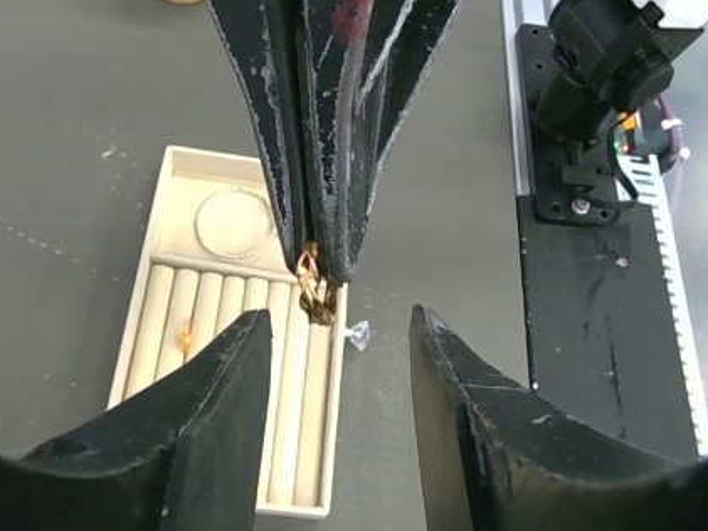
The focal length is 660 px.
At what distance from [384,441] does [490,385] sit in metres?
0.340

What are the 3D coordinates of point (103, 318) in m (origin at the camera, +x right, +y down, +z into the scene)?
(-0.162, 0.034, 0.420)

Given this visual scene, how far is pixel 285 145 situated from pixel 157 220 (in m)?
0.329

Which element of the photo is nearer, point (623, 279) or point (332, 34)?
point (332, 34)

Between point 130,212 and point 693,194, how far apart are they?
1.494ft

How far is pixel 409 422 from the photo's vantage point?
0.434 meters

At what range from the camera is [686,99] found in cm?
60.3

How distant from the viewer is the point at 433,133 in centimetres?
53.2

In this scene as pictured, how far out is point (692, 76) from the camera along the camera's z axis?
61.7cm

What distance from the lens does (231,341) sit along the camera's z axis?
0.396ft

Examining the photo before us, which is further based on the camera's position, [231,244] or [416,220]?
[416,220]

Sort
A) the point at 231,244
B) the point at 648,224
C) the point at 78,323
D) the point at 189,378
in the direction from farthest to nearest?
the point at 648,224 → the point at 231,244 → the point at 78,323 → the point at 189,378

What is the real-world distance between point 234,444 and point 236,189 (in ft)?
1.269

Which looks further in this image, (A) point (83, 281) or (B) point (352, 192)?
(A) point (83, 281)

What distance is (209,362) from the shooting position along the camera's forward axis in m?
0.109

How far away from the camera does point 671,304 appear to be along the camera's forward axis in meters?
0.505

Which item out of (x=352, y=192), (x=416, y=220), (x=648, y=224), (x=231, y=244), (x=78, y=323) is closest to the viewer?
(x=352, y=192)

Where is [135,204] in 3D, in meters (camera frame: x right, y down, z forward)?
(-0.154, -0.043, 0.456)

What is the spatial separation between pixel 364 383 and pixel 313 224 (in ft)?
1.035

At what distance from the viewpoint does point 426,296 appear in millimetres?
473

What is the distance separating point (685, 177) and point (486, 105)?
0.181 m

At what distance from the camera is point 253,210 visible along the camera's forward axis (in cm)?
46.7

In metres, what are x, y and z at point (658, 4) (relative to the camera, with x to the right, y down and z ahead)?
(0.185, -0.159, 0.397)
